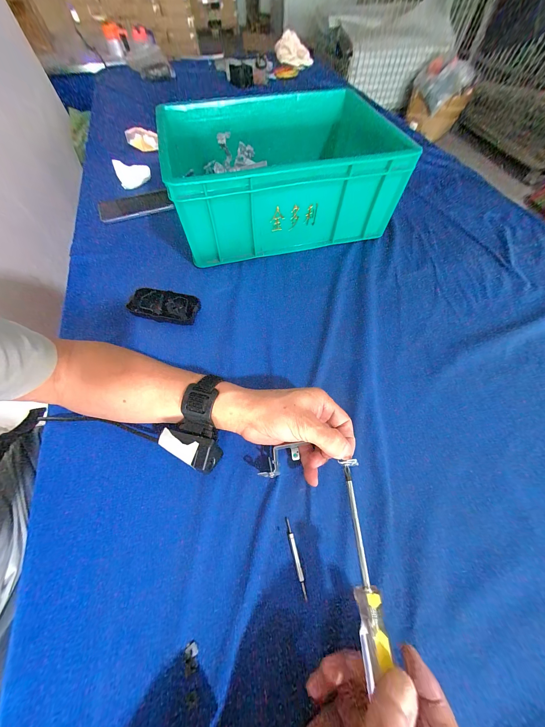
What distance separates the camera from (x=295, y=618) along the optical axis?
0.224m

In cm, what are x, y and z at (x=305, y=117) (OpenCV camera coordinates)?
(7.6, -55.6, 52.4)

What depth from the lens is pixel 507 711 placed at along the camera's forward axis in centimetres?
19.5

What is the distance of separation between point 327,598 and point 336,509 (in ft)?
0.247

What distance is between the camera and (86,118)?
92.0 centimetres

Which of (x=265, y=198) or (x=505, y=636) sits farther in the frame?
(x=265, y=198)

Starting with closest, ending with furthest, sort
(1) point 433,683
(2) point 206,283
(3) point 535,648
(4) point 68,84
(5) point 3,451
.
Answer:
1. (1) point 433,683
2. (3) point 535,648
3. (5) point 3,451
4. (2) point 206,283
5. (4) point 68,84

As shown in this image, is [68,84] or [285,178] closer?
[285,178]

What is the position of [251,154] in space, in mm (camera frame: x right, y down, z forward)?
(-40, -403, 447)

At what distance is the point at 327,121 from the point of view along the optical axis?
0.549m

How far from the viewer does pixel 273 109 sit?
480 millimetres

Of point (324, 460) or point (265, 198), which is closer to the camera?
point (324, 460)

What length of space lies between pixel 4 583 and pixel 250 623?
1.068 feet

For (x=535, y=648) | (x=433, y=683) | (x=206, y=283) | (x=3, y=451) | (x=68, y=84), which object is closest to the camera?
(x=433, y=683)

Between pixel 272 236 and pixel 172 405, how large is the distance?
352 mm

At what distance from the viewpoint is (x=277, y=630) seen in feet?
0.731

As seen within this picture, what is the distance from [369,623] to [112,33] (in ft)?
6.026

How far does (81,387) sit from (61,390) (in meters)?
0.020

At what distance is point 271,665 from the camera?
208mm

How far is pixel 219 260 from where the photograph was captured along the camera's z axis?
1.467 ft

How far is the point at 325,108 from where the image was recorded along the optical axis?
0.516 meters

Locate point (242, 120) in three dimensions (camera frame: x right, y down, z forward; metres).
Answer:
(-0.063, -0.509, 0.488)

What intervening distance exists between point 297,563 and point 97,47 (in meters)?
2.000
